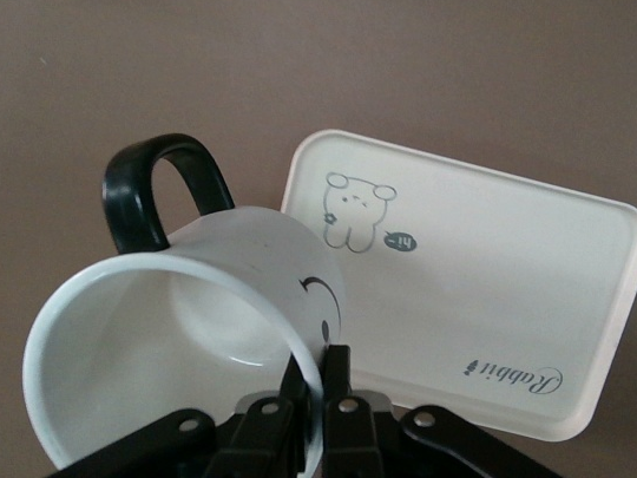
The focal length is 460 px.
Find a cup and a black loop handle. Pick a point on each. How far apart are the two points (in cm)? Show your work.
Cup: at (190, 319), depth ≈ 21.5 cm
Black loop handle: at (132, 218), depth ≈ 13.2 cm
Difference across the image ≈ 5.2 cm
Depth difference = 21.5 - 13.2 = 8.3 cm
Total distance = √(difference across the image² + depth difference²) = √(5.2² + 8.3²) = 9.8 cm
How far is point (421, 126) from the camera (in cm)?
38.0
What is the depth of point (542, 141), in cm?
37.8
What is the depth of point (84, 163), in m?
0.391
